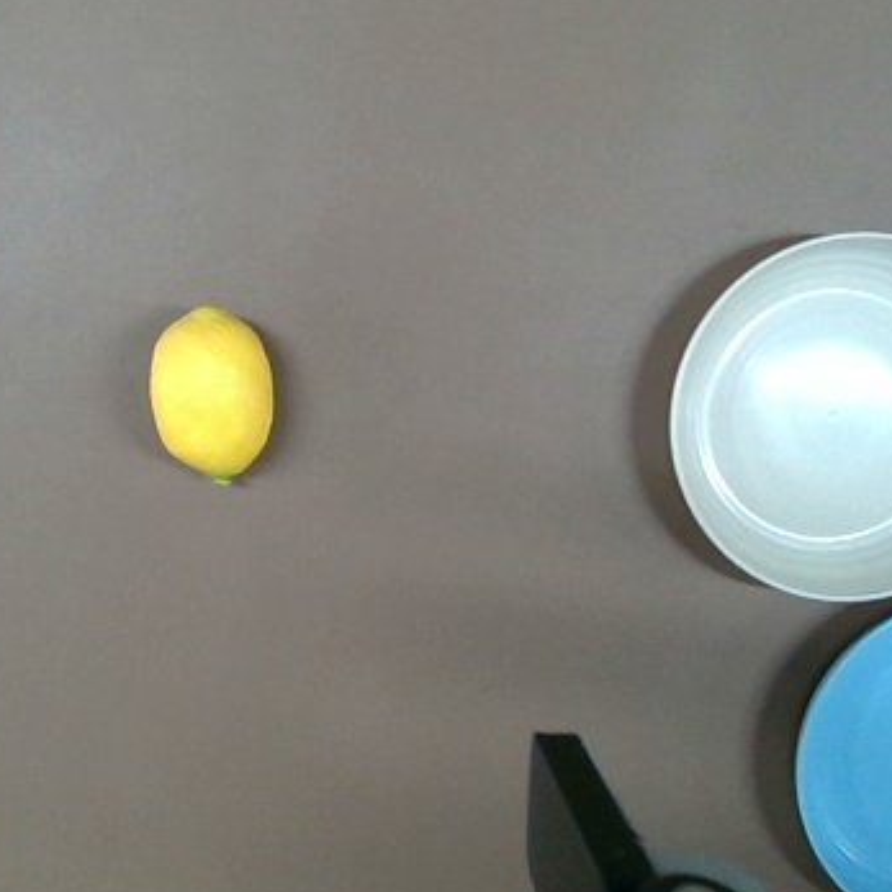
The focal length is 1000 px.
Moving straight along its axis, the tool tip reaches the level of the lemon after 33.1 cm.
In the plane at right angles to the fingers, the tool must move to align with the lemon by 3.5 cm to the left and 5.2 cm up.
